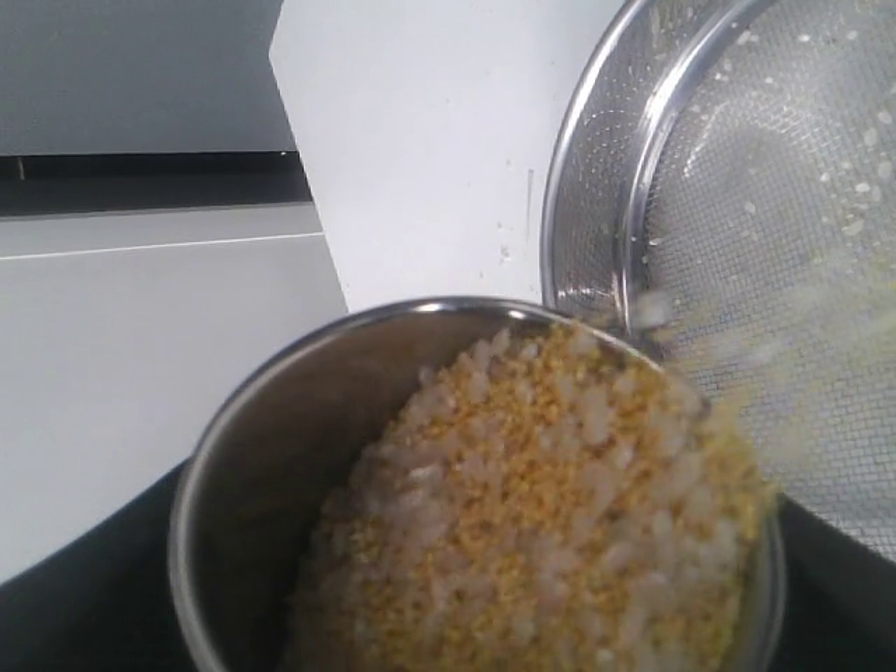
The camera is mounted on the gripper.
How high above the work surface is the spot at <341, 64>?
0.0 cm
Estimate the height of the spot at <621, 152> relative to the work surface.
2.4 cm
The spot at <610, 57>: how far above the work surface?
4.8 cm
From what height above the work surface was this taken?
21.9 cm
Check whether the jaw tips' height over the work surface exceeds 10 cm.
yes
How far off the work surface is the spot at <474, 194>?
0.0 cm
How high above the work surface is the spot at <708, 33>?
1.9 cm
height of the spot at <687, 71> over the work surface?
1.7 cm
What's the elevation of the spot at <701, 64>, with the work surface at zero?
1.5 cm
